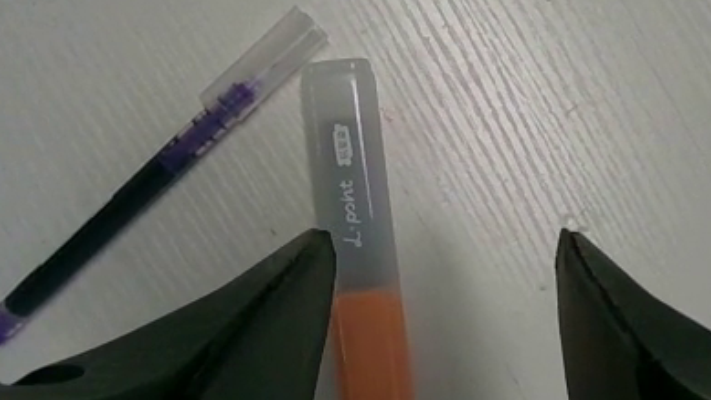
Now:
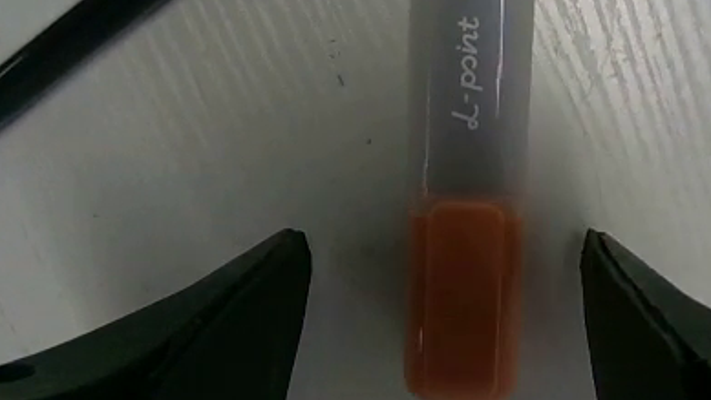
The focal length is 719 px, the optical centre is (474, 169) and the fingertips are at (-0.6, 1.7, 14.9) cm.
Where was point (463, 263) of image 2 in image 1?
[365, 333]
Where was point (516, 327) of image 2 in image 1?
[407, 374]
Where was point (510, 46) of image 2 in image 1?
[374, 193]
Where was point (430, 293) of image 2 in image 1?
[348, 357]
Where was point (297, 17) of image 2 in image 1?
[240, 197]
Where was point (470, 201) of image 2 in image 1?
[364, 292]
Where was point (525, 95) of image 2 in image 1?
[389, 221]
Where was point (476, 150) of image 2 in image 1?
[363, 260]
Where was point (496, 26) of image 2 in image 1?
[363, 183]
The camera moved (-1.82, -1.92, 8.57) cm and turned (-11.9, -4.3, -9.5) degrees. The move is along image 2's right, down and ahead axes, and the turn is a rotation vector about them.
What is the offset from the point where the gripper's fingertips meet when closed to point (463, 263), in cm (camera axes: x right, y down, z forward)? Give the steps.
Same point in image 1: (365, 333)
Lens distortion: small
With the camera's turn undone = (365, 333) rotated by (11.9, 4.3, 9.5) degrees = (409, 166)
Shift in y = 166 − 263 = -97 px
Pixels from centre = 166 − 169 = -3 px
Depth = (focal length × move down − pixels from centre × move ahead) / shift = (719 × (-1.92) − (-3) × 8.57) / (-97) = (-1380.48 − (-25.71)) / (-97) = -1354.77 / (-97) = 14.0 cm
Right of the camera = (x − centre x) × depth / focal length = (463 − 474) × 14.0 / 719 = -0.2 cm
Down from the camera = (y − centre y) × depth / focal length = (263 − 169) × 14.0 / 719 = 1.8 cm
From the fingertips = (right, down, depth) − fingertips = (-0.2, 1.8, 14.0) − (-0.6, 1.7, 14.9) = (0.4, 0.1, -0.9) cm
Would closing now pinch that exact spot? yes
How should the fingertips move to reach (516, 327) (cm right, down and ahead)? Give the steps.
Same point in image 1: (407, 374)
Lens distortion: small
With the camera's turn undone = (407, 374) rotated by (11.9, 4.3, 9.5) degrees = (443, 211)
Shift in y = 211 − 327 = -116 px
Pixels from centre = 211 − 169 = 42 px
Depth = (focal length × move down − pixels from centre × move ahead) / shift = (719 × (-1.92) − 42 × 8.57) / (-116) = (-1380.48 − 359.94) / (-116) = -1740.42 / (-116) = 15.0 cm
Right of the camera = (x − centre x) × depth / focal length = (516 − 474) × 15.0 / 719 = 0.9 cm
Down from the camera = (y − centre y) × depth / focal length = (327 − 169) × 15.0 / 719 = 3.3 cm
From the fingertips = (right, down, depth) − fingertips = (0.9, 3.3, 15.0) − (-0.6, 1.7, 14.9) = (1.5, 1.6, 0.1) cm
Would closing now pinch that exact spot? maybe
